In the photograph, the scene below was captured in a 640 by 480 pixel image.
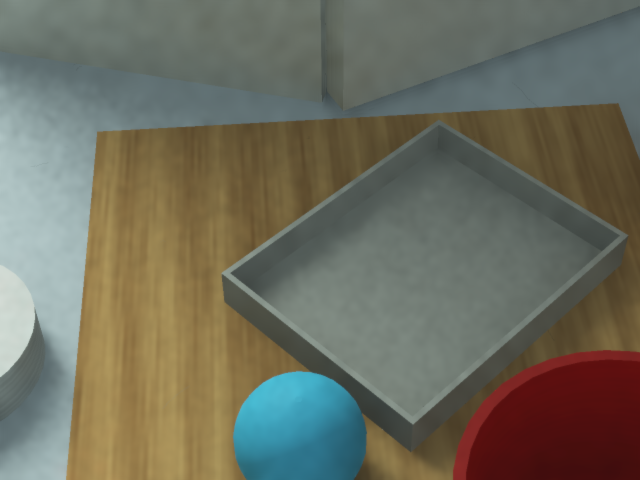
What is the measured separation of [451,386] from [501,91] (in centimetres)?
16.8

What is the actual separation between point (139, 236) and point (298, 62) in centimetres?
10.0

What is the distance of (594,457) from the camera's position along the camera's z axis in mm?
317

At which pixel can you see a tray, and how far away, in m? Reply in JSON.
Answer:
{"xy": [423, 278], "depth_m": 0.420}

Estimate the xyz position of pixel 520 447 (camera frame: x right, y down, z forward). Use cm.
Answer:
(5.2, 5.3, 30.5)

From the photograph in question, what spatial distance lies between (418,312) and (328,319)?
0.031 meters

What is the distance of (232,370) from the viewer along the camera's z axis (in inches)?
15.63

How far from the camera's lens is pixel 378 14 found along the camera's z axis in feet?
1.506

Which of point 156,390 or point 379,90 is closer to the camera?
point 156,390

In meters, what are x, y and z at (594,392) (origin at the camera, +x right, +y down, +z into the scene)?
(0.070, 0.039, 0.302)

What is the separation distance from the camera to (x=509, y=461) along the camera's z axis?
0.305 meters

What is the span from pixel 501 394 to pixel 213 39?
0.245 meters

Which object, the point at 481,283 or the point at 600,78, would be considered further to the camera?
the point at 600,78

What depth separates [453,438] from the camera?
0.377 m

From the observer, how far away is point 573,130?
47.8 centimetres

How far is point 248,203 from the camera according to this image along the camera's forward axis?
0.452 meters

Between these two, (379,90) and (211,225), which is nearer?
(211,225)

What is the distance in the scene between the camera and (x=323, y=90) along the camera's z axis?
49.2 centimetres
